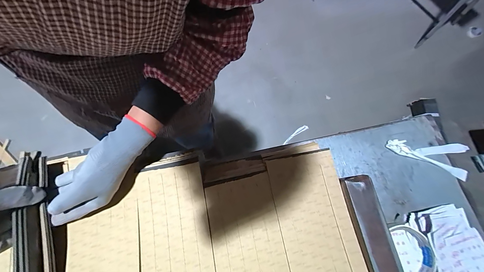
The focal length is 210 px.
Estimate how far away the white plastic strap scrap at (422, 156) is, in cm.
39.5
